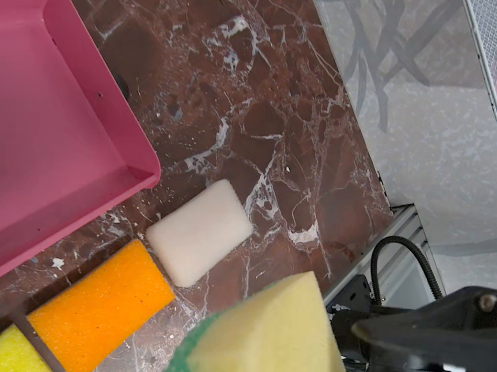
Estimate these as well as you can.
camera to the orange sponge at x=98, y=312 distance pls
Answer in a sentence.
The estimated depth of the orange sponge at x=98, y=312 from the camera is 296 mm.
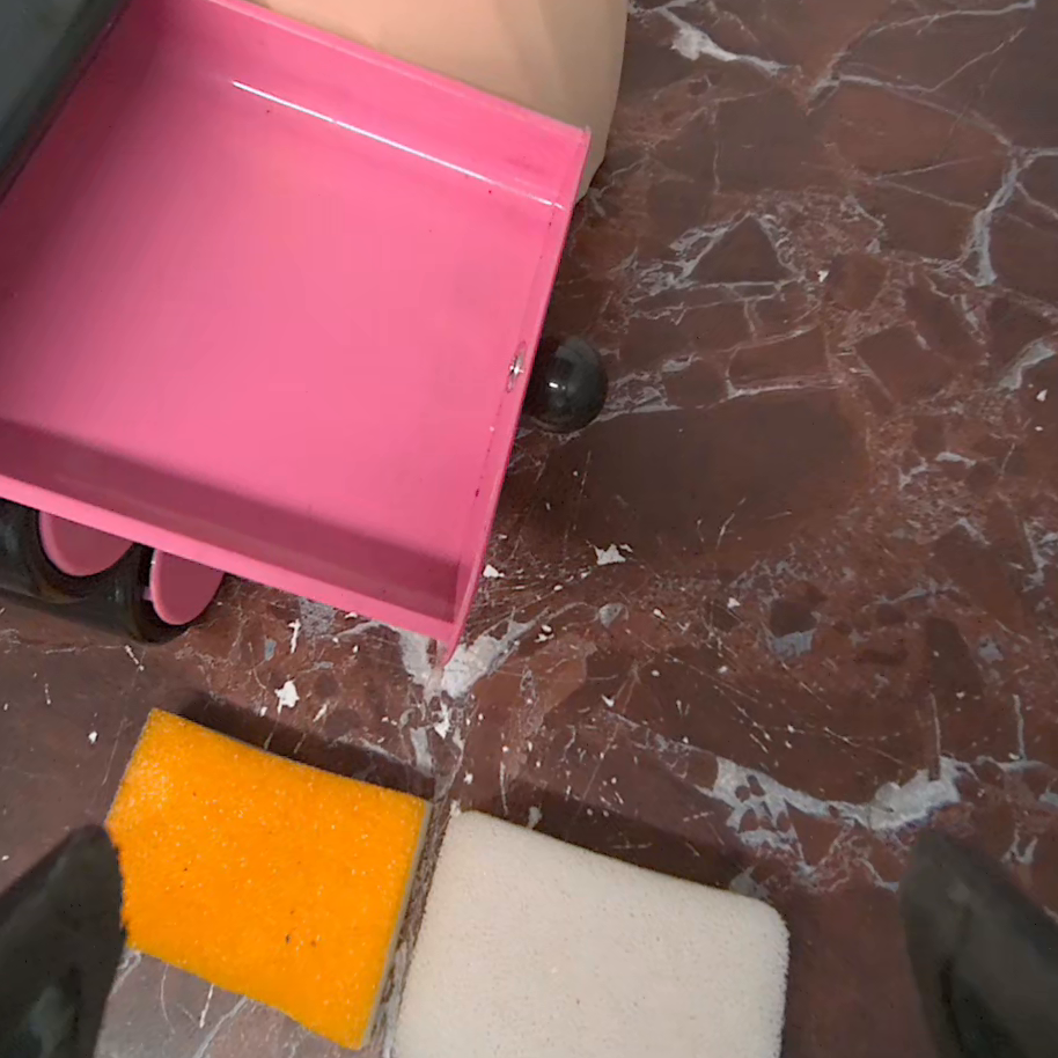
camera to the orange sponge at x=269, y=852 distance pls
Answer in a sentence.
The estimated depth of the orange sponge at x=269, y=852 from the camera is 274 mm.
